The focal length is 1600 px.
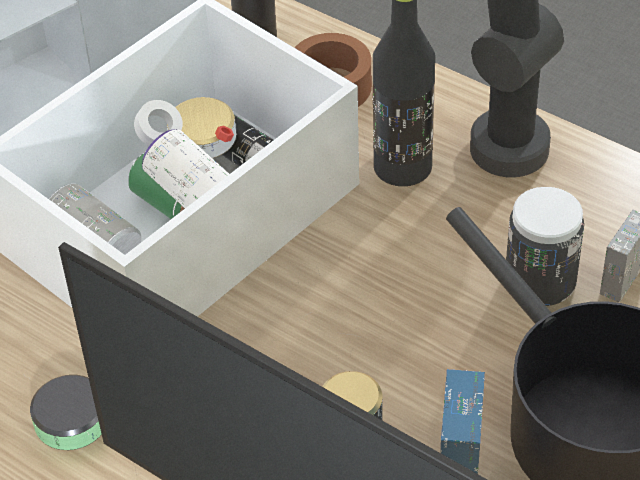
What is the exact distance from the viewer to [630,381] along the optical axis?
1.824 metres

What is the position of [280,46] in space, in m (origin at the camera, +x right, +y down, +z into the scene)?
(-0.049, -0.238, 1.975)

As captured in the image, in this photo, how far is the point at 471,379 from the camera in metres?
1.621

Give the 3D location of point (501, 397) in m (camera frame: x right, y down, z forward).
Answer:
(0.206, 0.179, 1.820)

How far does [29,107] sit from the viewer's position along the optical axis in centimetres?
340.2

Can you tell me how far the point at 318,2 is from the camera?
11.840 feet

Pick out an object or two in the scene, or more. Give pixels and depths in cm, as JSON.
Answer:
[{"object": "jar", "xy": [546, 242], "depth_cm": 182.0}]

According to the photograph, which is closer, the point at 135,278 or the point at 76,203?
the point at 135,278

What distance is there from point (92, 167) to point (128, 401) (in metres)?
0.519

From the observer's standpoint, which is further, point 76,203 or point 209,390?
point 76,203

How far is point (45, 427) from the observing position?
1.770 metres

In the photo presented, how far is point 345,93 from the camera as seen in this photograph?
1915 millimetres

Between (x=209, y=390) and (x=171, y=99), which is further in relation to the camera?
(x=171, y=99)

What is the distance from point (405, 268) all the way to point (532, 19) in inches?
13.18

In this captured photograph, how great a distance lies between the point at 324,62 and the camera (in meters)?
2.190

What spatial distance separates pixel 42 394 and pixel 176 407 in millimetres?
325

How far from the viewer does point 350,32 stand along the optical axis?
2246 mm

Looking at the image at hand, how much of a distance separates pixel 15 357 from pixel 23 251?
0.441 feet
